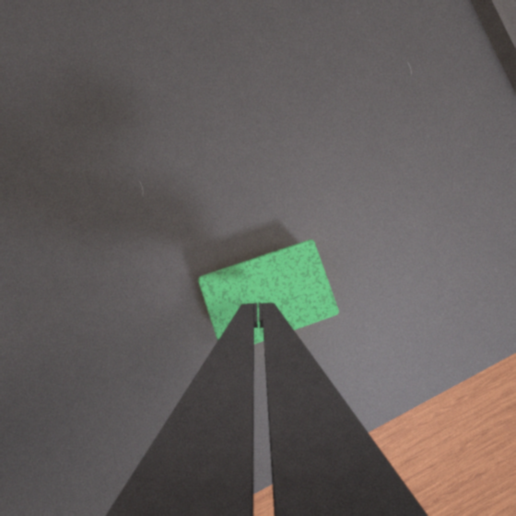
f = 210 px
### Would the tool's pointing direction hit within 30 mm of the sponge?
Yes.

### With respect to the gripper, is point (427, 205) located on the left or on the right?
Right.

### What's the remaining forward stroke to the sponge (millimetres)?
32 mm.

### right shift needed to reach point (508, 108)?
Yes.

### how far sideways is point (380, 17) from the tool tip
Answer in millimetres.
123 mm right.

